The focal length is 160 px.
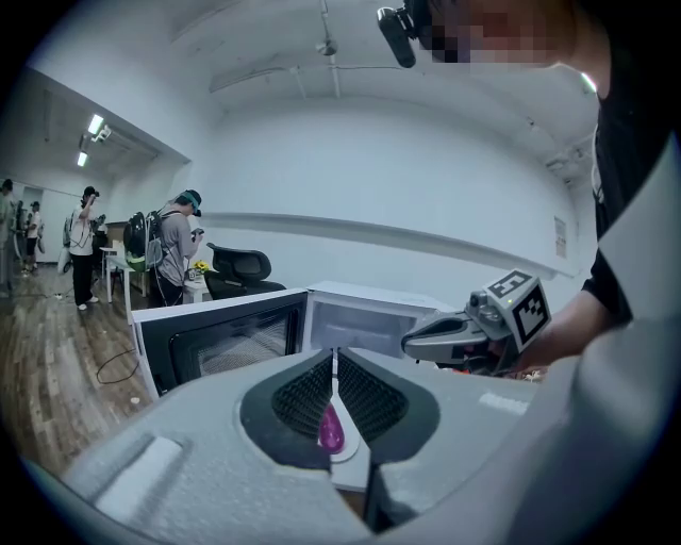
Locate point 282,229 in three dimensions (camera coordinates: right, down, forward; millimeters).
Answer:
(-552, -415, 1568)

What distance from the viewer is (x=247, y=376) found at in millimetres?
62

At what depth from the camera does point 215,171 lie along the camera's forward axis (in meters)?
1.542

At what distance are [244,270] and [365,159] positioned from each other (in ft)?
4.627

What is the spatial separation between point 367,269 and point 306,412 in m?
1.435

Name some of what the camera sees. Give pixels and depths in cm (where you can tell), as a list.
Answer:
- open door [218,342]: 19.0 cm
- eggplant [332,430]

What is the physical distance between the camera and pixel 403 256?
4.660 feet

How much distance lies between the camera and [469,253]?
132.6 centimetres

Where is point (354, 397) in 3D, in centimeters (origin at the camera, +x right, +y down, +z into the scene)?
(1.1, 7.5, 8.0)

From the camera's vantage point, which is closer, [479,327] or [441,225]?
[479,327]

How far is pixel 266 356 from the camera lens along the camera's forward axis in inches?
12.15

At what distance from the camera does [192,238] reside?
106.4cm

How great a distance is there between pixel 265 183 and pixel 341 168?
78.1 centimetres

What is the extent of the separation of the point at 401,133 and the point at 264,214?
1.620m

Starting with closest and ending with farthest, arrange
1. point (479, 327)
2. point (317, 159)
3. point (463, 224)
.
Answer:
point (479, 327) < point (463, 224) < point (317, 159)

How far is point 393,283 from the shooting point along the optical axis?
56.68 inches

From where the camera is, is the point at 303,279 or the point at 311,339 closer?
the point at 311,339

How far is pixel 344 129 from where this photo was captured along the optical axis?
1336 mm
